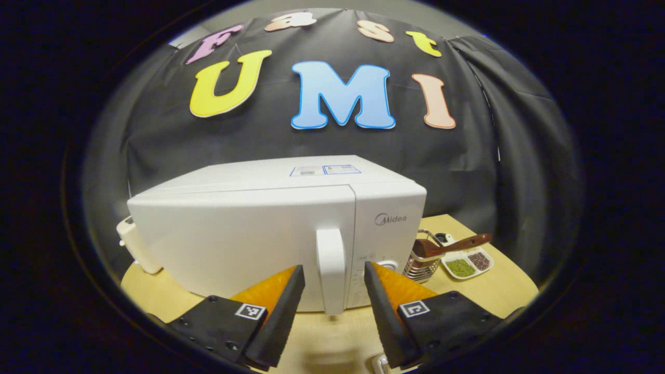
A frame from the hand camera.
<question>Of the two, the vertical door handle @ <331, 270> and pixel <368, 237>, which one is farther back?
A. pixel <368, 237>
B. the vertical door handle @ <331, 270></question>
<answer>A</answer>
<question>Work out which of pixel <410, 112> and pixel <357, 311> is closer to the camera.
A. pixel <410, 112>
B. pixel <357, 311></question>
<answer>B</answer>
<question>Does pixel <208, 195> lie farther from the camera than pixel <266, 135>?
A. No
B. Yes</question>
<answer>A</answer>
